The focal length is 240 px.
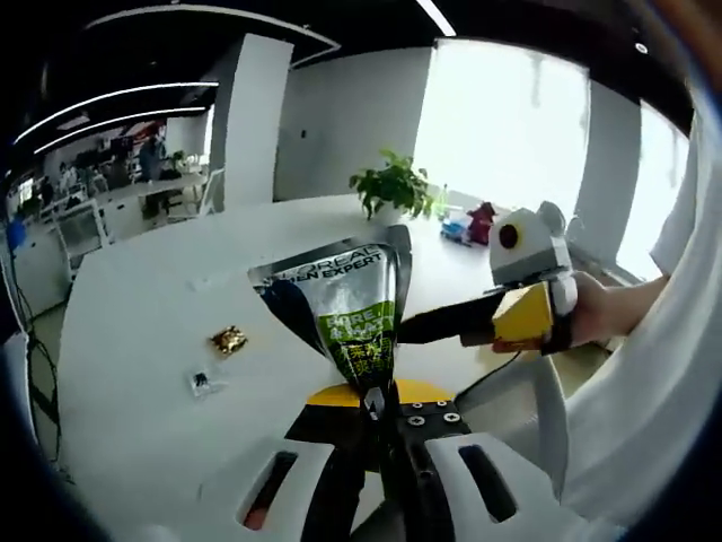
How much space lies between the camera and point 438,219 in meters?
1.46

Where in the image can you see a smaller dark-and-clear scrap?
(200, 383)

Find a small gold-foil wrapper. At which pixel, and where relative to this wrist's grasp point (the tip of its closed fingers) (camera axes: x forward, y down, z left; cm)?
[230,338], offset (25.7, 7.4, 24.9)

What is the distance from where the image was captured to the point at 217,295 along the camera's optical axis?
480 millimetres

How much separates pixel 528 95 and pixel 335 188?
2.65 m

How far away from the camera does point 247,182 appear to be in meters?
2.59

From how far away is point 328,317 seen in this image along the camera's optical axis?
0.10 m

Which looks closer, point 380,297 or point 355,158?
point 380,297

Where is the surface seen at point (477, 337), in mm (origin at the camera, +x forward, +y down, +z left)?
(197, 60, -102)

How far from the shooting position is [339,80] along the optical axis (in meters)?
2.46

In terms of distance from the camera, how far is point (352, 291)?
10.1 centimetres

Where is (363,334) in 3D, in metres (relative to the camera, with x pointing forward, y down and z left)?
(0.099, 0.027, 0.001)

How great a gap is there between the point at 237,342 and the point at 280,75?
10.585 ft

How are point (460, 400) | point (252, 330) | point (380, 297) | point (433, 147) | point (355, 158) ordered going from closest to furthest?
1. point (380, 297)
2. point (460, 400)
3. point (252, 330)
4. point (433, 147)
5. point (355, 158)

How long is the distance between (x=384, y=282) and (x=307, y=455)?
0.07 m

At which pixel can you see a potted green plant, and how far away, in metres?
(392, 188), 1.002 metres

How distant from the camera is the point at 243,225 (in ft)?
2.93

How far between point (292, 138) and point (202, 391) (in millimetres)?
3731

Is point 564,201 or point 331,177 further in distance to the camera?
point 331,177

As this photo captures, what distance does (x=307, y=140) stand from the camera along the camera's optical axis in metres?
3.03
